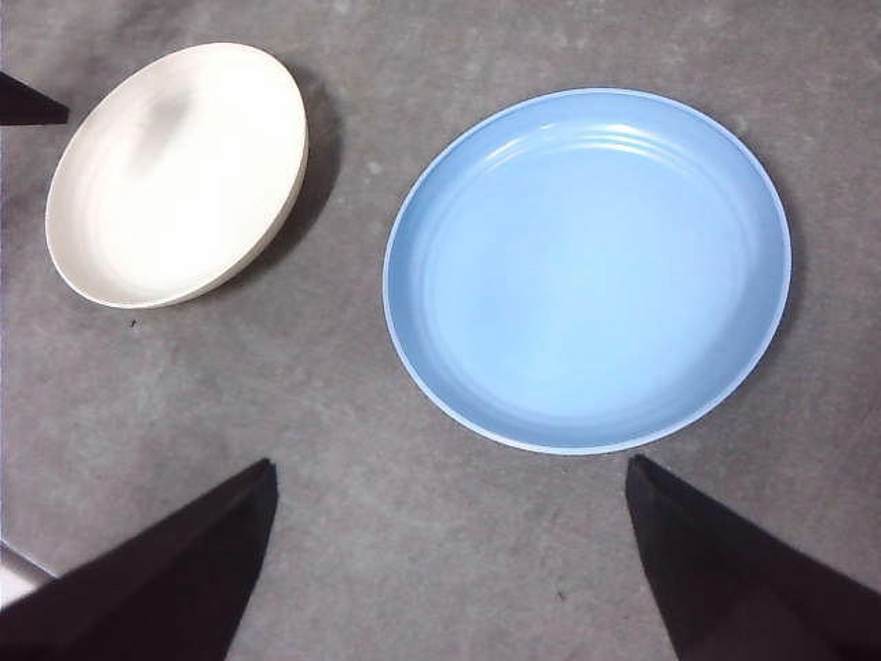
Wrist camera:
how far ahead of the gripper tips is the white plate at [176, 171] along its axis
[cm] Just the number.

34.1

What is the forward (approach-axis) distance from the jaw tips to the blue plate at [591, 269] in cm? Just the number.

21.2

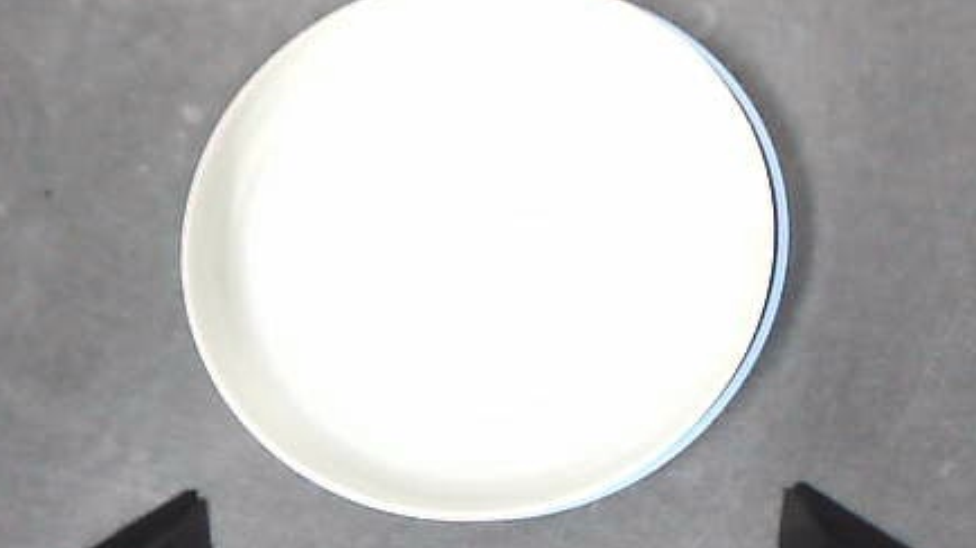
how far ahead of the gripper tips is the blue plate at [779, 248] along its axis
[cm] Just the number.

21.4

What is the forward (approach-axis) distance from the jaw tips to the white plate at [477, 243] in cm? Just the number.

25.0

